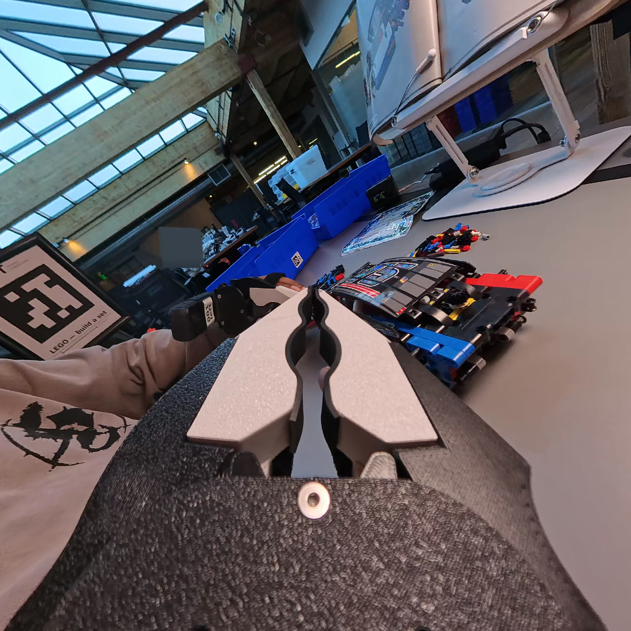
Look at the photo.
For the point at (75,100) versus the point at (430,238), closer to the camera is the point at (430,238).
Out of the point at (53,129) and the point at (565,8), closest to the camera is the point at (565,8).
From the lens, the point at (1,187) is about four hundred four centimetres away.
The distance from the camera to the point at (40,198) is four hundred twenty-two centimetres.
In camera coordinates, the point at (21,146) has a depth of four hundred sixty-one centimetres.
